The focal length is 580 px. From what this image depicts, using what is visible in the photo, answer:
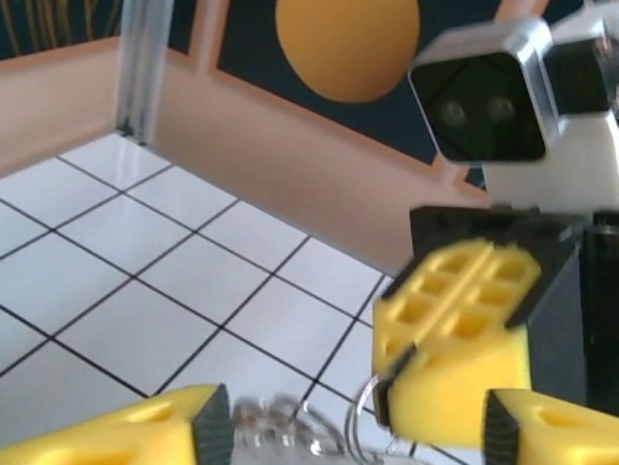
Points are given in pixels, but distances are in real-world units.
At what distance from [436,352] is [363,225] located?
0.612 m

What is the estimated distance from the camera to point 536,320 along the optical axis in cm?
14.8

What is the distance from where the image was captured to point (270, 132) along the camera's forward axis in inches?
30.04

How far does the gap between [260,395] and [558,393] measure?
36.6 cm

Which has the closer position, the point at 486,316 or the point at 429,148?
the point at 486,316

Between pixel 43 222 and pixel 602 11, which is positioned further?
pixel 43 222

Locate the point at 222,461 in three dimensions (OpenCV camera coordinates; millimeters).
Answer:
(-13, 35, 92)

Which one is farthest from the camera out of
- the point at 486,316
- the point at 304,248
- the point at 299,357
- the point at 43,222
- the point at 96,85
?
the point at 96,85

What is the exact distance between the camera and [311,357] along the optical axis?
1.793ft

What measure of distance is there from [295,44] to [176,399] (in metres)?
0.659

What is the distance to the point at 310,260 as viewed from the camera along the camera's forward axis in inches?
26.15

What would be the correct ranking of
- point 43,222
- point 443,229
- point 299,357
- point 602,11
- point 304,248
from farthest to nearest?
point 304,248
point 43,222
point 299,357
point 443,229
point 602,11

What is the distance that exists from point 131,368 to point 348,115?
38.8cm

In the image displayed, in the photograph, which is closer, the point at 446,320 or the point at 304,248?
the point at 446,320

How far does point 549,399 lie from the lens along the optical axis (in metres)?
0.084

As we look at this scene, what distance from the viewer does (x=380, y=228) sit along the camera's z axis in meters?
0.751

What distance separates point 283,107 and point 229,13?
0.132 meters

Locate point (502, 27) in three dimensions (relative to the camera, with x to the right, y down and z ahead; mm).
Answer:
(61, -65, 177)

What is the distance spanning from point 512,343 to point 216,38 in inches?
26.58

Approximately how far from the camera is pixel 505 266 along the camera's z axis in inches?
6.79

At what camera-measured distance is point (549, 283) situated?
0.509 ft

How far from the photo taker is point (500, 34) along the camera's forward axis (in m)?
0.173

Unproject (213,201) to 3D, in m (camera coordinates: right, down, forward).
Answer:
(-0.114, -0.037, 0.705)
